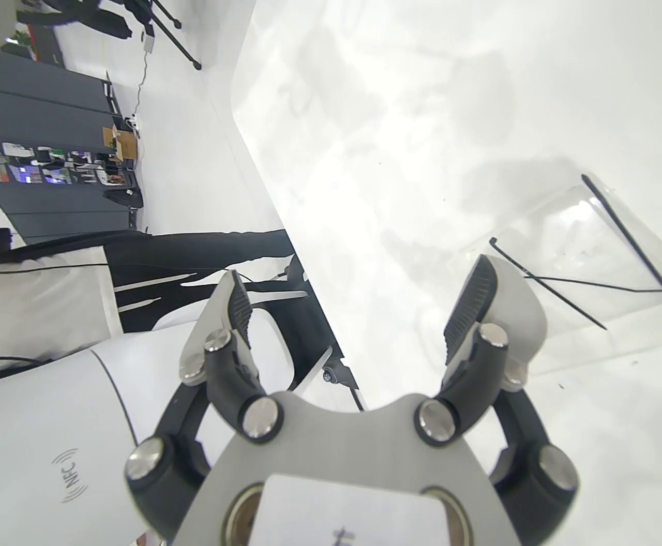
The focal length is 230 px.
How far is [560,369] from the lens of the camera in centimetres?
17.2

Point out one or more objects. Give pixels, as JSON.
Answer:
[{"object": "clear plastic tray", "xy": [548, 361]}]

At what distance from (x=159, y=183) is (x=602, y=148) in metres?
3.993

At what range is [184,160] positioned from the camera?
2.370 meters

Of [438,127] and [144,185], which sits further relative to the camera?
[144,185]

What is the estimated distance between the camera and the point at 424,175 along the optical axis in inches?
8.26

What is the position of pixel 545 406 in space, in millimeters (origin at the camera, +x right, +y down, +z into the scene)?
(153, 119, 182)

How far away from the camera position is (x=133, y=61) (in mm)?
2788

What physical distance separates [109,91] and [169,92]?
8.442 ft

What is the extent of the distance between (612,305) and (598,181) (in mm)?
80

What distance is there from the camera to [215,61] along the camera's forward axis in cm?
167.3

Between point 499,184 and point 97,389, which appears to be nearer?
point 499,184

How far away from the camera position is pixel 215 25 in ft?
5.200

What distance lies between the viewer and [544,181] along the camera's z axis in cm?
15.9

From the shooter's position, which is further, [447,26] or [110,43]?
[110,43]

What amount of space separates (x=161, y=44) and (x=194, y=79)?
30.29 inches

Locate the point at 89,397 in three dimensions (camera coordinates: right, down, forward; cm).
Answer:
(-26.3, 14.3, 23.1)

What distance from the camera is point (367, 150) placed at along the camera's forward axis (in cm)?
24.3
